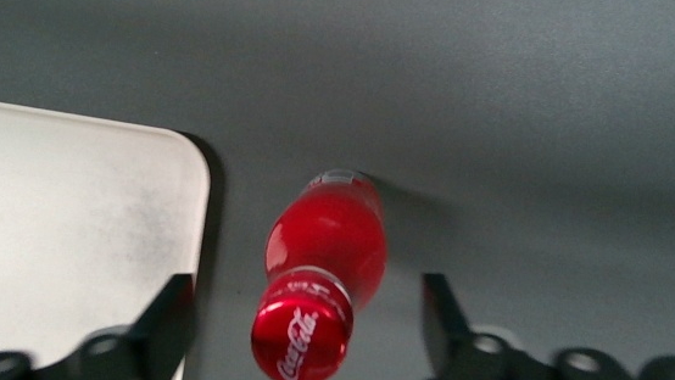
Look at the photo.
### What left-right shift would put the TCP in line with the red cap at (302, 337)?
right: 0.3 cm

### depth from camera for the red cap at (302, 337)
11.3 cm

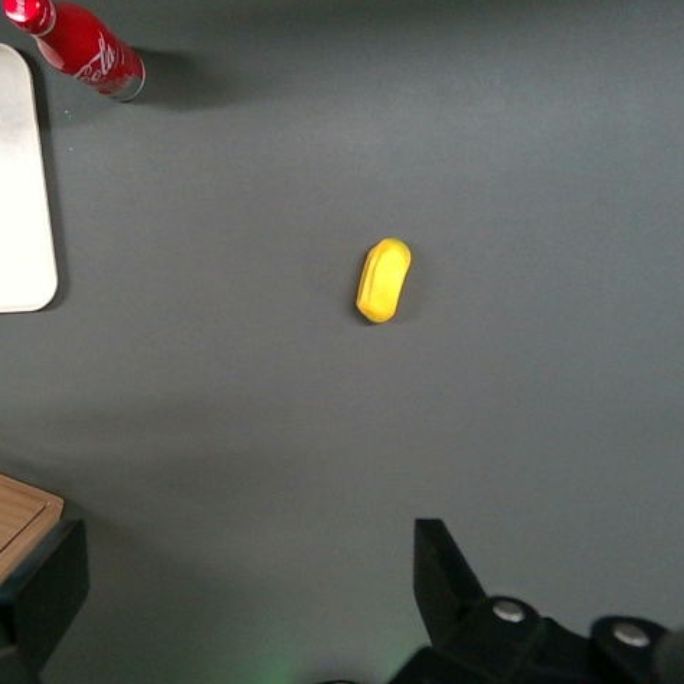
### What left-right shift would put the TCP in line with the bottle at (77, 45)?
left: 14.3 cm

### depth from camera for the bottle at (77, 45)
41.2 cm

